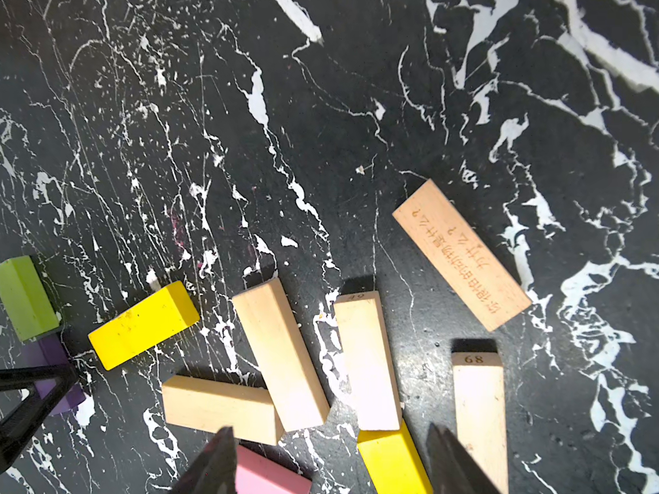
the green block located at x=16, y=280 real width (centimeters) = 3.3
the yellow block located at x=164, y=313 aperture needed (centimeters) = 2.9
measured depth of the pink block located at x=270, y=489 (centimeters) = 23.0
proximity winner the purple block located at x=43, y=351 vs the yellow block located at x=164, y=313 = yellow block
